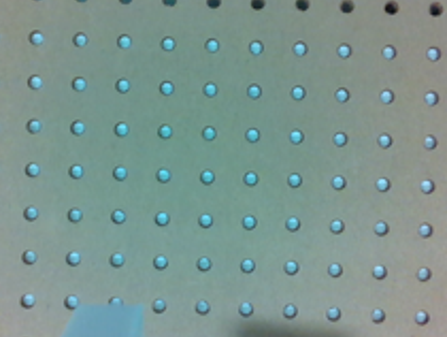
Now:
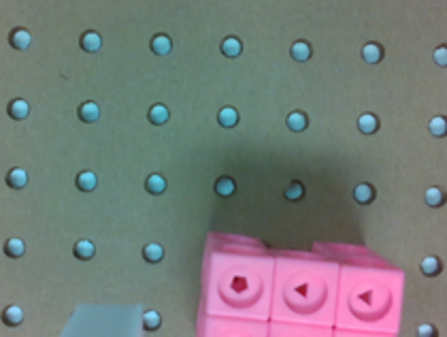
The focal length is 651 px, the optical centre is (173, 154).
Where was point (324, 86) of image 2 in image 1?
out of view
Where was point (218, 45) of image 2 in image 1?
out of view
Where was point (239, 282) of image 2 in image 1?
out of view
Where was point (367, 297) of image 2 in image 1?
out of view
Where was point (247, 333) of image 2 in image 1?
out of view
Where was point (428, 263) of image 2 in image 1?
out of view
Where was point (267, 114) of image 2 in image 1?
out of view
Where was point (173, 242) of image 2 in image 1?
out of view
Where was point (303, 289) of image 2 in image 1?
out of view
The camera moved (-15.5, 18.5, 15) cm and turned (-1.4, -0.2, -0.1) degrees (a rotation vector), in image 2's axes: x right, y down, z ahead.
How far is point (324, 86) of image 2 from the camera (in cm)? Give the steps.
In image 1: out of view, so can't triangulate
Estimated depth: about 23.1 cm
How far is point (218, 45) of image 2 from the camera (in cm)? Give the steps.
In image 1: out of view, so can't triangulate
Estimated depth: about 23.1 cm
